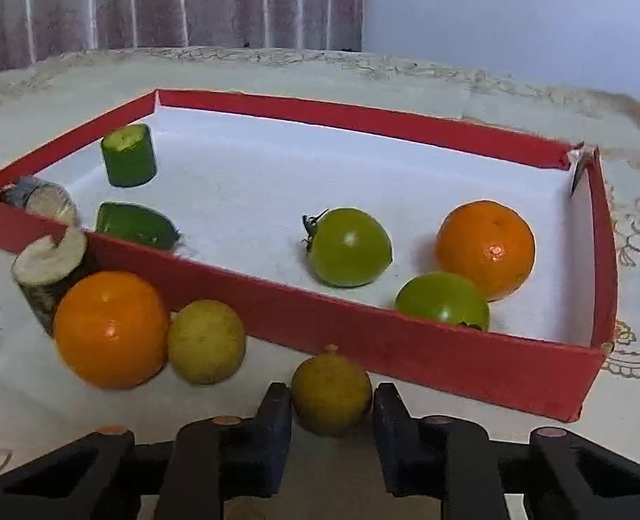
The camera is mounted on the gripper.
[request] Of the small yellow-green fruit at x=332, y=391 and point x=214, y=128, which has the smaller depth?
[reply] The small yellow-green fruit at x=332, y=391.
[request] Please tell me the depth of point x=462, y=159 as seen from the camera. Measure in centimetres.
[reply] About 30.9 centimetres.
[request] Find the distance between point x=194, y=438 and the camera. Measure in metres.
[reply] About 0.085 metres.
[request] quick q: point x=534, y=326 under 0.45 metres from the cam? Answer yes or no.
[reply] Yes.
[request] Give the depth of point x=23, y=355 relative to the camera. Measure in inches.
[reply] About 7.2 inches.
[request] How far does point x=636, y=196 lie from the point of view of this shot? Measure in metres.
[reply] About 0.312 metres.
